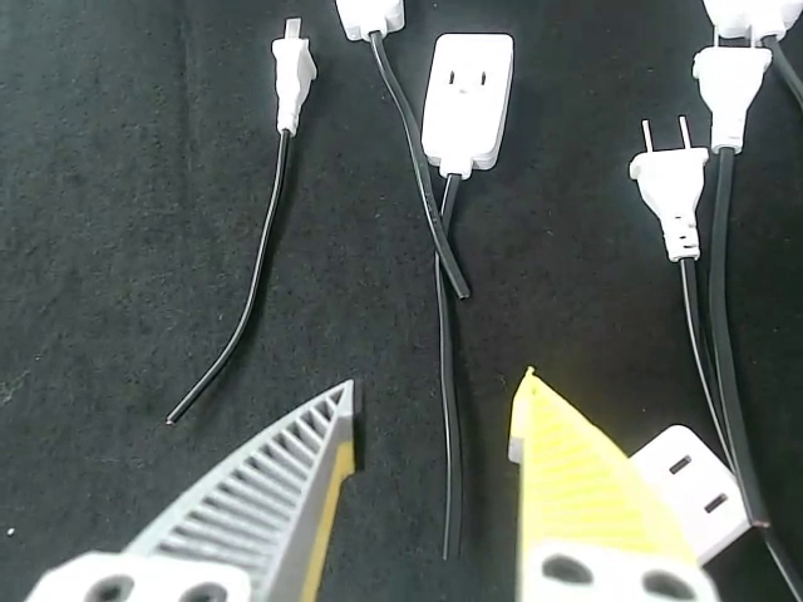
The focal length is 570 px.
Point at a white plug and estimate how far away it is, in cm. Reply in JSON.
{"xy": [472, 63], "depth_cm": 21.8}
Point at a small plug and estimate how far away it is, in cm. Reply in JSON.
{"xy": [670, 176], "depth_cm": 20.0}
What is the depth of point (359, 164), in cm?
23.6
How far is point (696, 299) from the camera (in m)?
0.192
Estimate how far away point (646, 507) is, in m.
0.090
